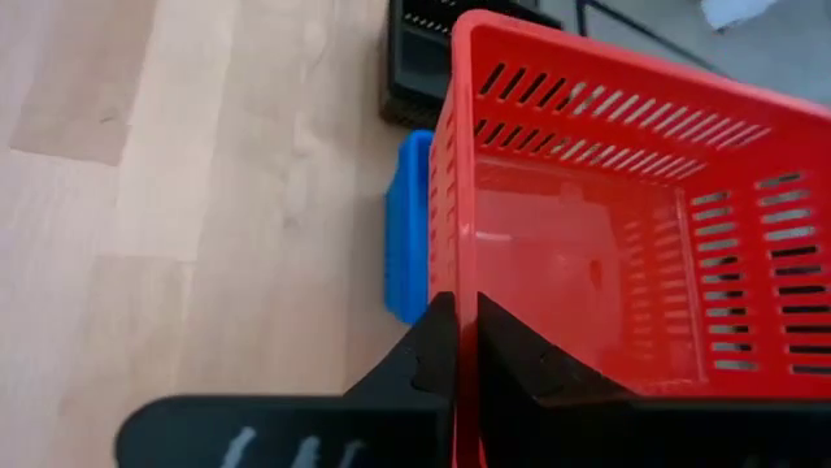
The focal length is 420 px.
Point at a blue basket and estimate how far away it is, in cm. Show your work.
Position in the image: (405, 246)
Endpoints: (404, 321), (410, 134)
Size in the image = √((410 − 404)² + (321 − 134)²) = 187 px
True size ≈ 10.8 cm
Distance = focal length × true size / size in the image = 420 × 10.8 / 187 = 24.3 cm
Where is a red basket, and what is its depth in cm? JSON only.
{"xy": [630, 169], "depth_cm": 19.7}
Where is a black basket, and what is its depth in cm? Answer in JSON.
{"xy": [422, 43], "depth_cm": 35.5}
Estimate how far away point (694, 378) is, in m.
0.193
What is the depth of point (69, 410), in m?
0.201
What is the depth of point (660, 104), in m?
0.152
